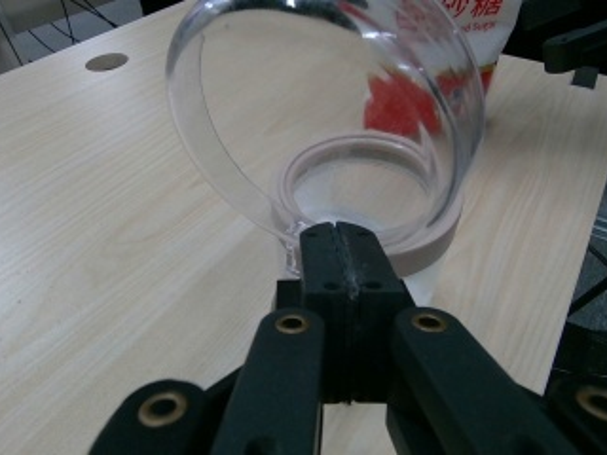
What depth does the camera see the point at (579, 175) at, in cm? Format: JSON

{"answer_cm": 31.1}

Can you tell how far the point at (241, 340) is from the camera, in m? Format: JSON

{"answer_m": 0.228}

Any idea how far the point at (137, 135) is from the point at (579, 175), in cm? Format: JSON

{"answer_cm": 37.0}

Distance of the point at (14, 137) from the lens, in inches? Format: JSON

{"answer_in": 15.0}

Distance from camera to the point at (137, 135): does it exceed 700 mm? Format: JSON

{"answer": false}

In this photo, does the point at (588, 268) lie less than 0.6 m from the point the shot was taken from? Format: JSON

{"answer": false}

